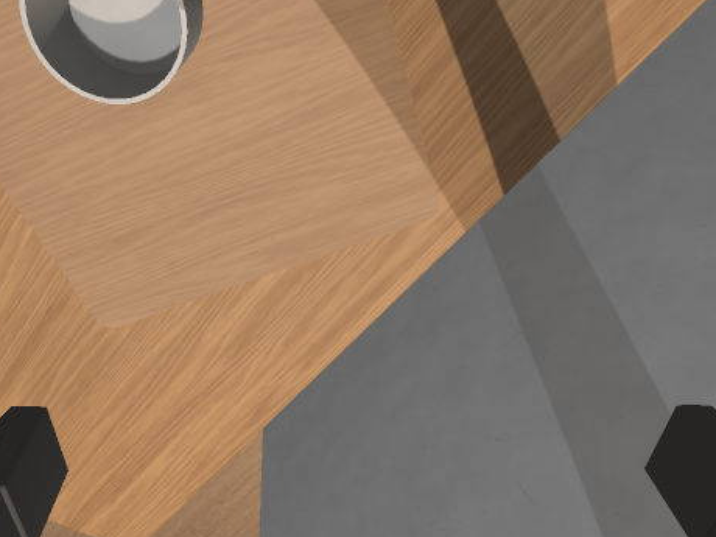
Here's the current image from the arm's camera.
[request] Would a move to the left bring the gripper in line with the mug near <112, 2>? Return a boolean.
[reply] true
[request] The surface at <14, 31> closer than 60 centimetres to the fingertips? Return a boolean.
[reply] true
[request] Is the gap between the fingertips and the surface at <115, 240> smaller than 70 centimetres? Return a boolean.
[reply] true
[request] Is the surface at <263, 165> at a distance of less than 60 centimetres from the tips of the gripper fingers? Return a boolean.
[reply] true
